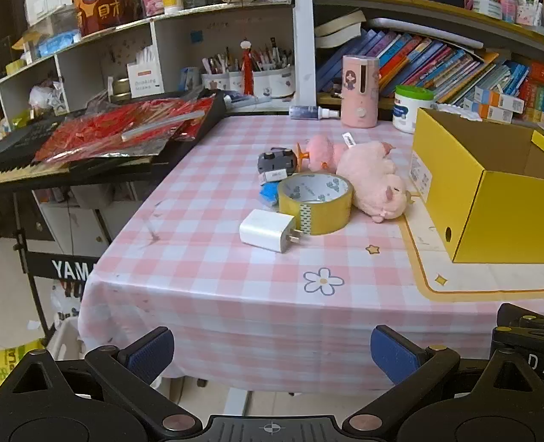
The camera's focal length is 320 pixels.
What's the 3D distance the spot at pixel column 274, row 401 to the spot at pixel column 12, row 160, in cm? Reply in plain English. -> A string stretched from the spot at pixel column 274, row 401 to the spot at pixel column 12, row 160 would measure 114.0 cm.
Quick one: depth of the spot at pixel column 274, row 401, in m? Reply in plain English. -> From the lens, the spot at pixel column 274, row 401 is about 0.909 m away.
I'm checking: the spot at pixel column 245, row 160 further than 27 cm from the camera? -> Yes.
